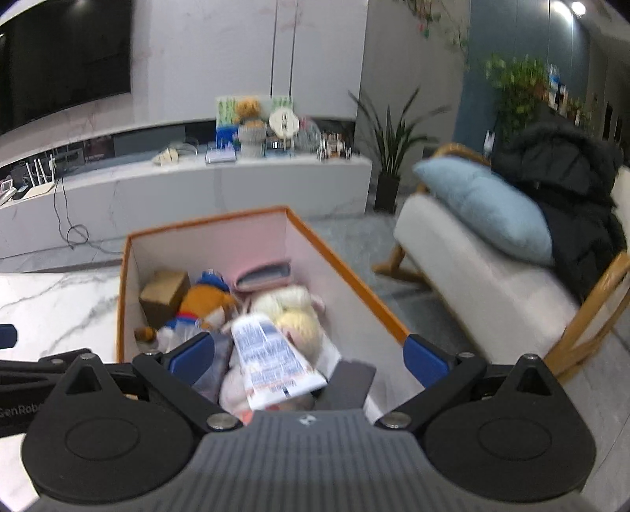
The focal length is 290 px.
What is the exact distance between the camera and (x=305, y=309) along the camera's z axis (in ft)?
0.987

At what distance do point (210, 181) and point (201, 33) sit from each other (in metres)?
0.774

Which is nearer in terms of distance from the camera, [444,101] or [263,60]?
[263,60]

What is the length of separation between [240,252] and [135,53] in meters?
1.385

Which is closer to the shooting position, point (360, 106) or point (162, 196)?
point (162, 196)

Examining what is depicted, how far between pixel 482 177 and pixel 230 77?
124.3 cm

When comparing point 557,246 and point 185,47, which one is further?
point 185,47

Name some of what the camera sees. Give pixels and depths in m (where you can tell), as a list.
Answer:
- small brown carton (163, 295): 0.303 m
- black coat (567, 185)
- blue cushion (488, 208): 0.512 m

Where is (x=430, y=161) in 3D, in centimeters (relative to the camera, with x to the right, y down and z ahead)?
(33.6, -29.0, 74.4)

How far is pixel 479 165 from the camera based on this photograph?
0.779m

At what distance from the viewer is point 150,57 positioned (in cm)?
100.8

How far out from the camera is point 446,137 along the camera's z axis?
5.705 ft

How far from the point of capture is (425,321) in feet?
3.141

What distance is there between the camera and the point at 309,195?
143.9 centimetres

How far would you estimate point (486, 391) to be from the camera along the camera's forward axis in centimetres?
7.3

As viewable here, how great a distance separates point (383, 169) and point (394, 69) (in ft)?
2.053

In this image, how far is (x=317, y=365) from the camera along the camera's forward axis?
1.054 feet

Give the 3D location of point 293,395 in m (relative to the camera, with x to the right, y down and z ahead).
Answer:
(-0.011, 0.090, 0.192)
